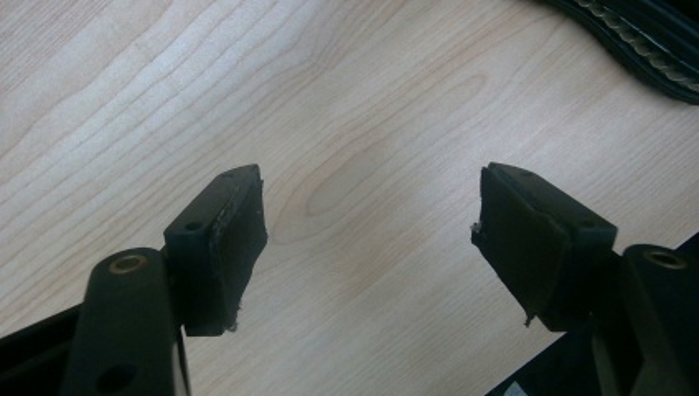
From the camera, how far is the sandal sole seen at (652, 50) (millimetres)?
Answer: ~158 mm
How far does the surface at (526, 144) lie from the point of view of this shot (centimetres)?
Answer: ~17.1 cm
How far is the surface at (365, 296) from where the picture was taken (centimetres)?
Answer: ~17.7 cm
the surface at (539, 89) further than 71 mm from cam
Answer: yes
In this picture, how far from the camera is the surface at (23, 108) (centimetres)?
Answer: ~16.4 cm
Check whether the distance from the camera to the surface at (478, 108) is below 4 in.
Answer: no
